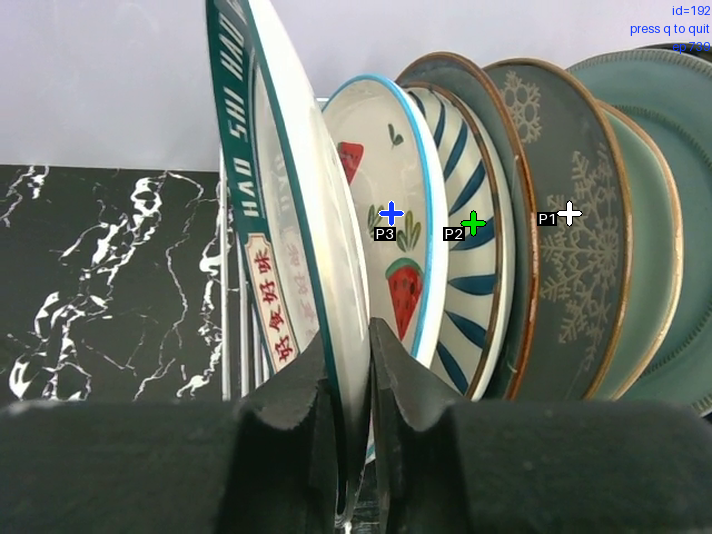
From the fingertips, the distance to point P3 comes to 2.7 inches.
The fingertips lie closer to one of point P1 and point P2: point P2.
